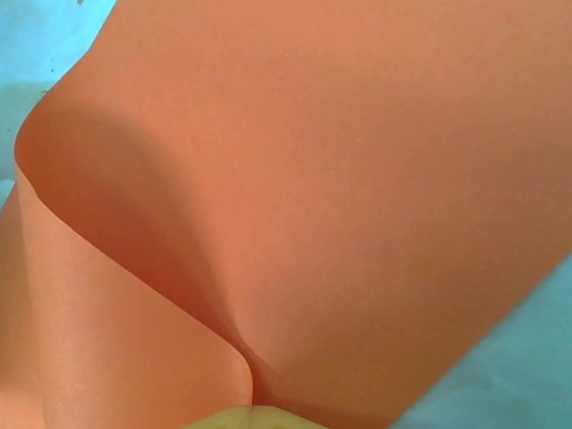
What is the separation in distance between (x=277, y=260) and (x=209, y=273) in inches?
0.55

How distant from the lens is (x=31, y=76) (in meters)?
0.111

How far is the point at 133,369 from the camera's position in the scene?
92 millimetres

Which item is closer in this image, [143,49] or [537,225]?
[537,225]

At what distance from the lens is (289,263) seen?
8.9cm

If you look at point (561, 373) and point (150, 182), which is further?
point (150, 182)

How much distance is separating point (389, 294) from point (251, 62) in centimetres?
4.8

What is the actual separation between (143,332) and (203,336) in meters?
0.012

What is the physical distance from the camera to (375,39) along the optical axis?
0.277 ft

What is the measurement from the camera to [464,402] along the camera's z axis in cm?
8.0

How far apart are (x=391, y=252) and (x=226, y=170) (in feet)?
0.111

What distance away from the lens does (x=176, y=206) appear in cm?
9.6

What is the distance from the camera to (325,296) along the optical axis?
0.087 meters

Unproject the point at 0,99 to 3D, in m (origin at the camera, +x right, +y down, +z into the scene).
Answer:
(-0.068, -0.028, 0.114)

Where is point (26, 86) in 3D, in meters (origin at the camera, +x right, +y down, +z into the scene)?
(-0.060, -0.030, 0.111)

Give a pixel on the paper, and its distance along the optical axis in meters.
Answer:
[375, 142], 0.084 meters

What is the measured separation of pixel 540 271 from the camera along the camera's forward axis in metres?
0.077
